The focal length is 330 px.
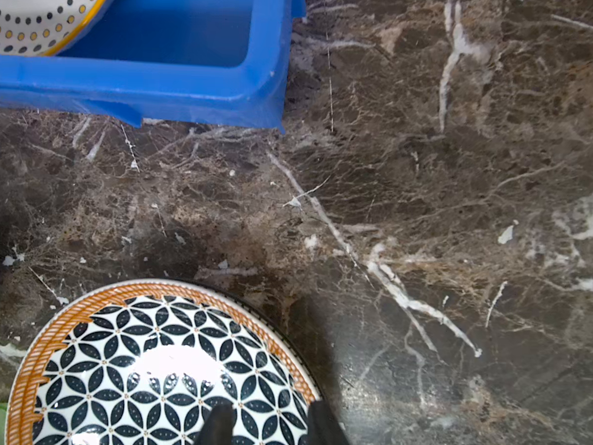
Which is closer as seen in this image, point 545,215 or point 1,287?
point 545,215

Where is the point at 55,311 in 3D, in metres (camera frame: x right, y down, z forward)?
(-0.186, 0.064, 0.240)

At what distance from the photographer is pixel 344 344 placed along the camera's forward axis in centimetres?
21.5

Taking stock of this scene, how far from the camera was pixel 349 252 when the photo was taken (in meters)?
0.214

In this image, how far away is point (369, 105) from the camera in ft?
0.696

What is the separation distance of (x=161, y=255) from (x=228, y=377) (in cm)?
9.1

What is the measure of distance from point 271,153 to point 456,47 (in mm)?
123

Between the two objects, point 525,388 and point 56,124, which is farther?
point 56,124

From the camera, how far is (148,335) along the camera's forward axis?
209 mm

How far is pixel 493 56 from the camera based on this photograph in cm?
20.4

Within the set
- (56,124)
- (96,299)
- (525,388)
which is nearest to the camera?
(96,299)

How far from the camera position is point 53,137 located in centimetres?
23.8

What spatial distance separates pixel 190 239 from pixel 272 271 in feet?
0.202

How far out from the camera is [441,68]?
20.7 centimetres

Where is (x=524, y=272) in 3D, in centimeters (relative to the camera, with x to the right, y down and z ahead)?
(13.1, 2.7, 20.3)

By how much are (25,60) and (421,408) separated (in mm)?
267

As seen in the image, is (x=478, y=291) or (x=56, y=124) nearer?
(x=478, y=291)

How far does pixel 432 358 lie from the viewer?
0.686 ft

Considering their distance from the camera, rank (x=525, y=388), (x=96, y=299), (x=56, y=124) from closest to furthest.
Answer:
1. (x=96, y=299)
2. (x=525, y=388)
3. (x=56, y=124)

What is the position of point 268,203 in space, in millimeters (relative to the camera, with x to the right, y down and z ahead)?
(-19, -11, 220)

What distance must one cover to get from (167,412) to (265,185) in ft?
0.507

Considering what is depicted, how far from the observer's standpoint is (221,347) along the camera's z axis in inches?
8.08

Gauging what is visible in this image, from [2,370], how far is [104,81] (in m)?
0.258
